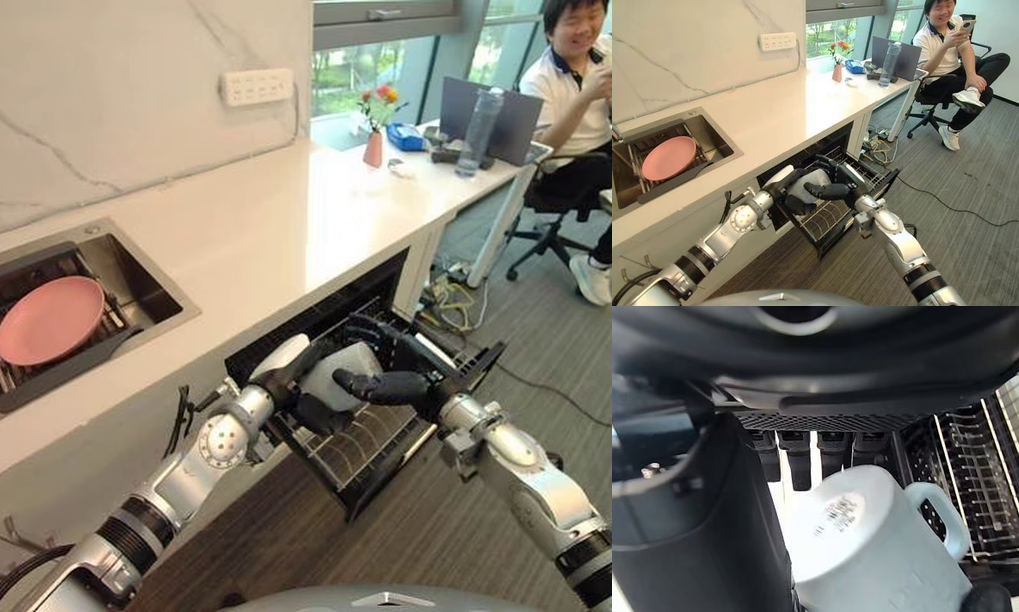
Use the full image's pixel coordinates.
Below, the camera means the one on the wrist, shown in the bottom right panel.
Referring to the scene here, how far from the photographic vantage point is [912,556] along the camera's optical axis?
0.11 meters

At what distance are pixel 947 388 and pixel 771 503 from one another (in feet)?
0.19

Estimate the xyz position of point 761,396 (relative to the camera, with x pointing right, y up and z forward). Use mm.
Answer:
(-12, 14, 59)

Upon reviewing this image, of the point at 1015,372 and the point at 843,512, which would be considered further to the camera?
the point at 843,512

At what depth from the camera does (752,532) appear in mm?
65

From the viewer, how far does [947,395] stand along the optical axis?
0.06 metres

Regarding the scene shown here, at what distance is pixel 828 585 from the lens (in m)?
0.10

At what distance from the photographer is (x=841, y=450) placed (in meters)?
0.14

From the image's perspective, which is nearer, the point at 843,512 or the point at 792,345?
the point at 792,345

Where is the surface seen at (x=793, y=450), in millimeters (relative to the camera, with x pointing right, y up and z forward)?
(-12, 5, 146)

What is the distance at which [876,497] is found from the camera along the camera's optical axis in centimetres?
11.4

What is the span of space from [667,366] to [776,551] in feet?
0.18

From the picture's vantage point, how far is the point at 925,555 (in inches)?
4.58

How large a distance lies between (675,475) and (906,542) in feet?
0.32

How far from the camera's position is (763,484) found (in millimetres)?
74

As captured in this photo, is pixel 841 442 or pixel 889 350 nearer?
pixel 889 350

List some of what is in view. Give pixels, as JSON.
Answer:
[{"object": "mug", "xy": [880, 570]}]
